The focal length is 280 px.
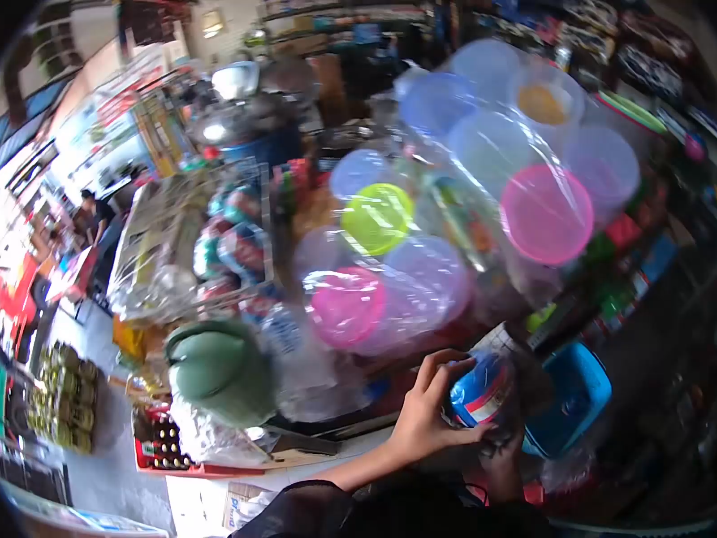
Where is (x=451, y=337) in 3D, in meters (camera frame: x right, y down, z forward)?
(0.165, 0.121, 0.459)

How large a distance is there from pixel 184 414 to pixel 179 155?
4.904ft

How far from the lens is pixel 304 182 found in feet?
1.95

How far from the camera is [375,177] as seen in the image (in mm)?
514

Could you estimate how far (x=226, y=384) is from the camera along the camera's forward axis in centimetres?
29.2

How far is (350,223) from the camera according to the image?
1.491ft

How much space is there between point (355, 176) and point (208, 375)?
1.411 feet

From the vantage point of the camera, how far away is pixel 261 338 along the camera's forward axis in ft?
1.31

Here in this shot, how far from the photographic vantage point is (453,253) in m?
0.37

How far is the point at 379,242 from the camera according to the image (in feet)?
1.35

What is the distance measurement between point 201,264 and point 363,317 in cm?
32.7

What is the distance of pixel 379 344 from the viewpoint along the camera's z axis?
379 mm

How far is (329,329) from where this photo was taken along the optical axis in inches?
15.66

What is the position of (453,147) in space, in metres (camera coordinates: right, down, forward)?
(0.167, -0.219, 0.438)

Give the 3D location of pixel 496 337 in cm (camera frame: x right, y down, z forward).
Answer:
(15.9, 7.8, 28.3)
